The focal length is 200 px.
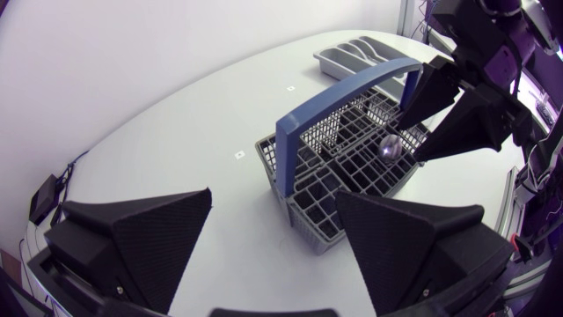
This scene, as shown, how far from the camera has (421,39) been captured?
3.547ft

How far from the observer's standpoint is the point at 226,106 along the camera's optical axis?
1.621 ft

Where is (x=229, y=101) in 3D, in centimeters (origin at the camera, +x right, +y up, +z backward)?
(-11.6, 11.0, -50.8)

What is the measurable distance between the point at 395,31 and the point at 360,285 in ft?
5.002

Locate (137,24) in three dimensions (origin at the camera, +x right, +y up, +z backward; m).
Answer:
(-0.380, 0.335, -0.387)

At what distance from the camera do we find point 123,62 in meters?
0.429

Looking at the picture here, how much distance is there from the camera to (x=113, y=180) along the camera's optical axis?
1.266 feet

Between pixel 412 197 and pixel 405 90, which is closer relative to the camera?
pixel 405 90

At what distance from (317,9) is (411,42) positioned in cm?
47.6

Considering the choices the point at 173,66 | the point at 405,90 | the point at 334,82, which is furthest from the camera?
the point at 173,66

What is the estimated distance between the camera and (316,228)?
0.555 feet

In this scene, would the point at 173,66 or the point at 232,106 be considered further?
the point at 173,66

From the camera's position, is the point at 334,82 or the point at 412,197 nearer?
the point at 412,197

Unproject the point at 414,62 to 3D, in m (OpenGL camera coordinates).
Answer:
(0.162, 0.093, -0.172)

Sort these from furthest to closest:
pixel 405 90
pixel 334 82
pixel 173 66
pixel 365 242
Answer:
pixel 173 66 → pixel 334 82 → pixel 405 90 → pixel 365 242

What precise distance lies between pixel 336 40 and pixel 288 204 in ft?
2.382

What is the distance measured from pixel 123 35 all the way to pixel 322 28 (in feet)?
2.551

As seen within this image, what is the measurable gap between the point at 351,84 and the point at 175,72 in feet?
1.939

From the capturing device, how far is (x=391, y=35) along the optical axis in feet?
2.409

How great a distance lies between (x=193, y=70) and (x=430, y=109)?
2.120ft

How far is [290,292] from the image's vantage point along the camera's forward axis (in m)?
0.222

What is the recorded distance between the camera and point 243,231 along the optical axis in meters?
0.292

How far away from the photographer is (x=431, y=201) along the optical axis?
26.6 cm
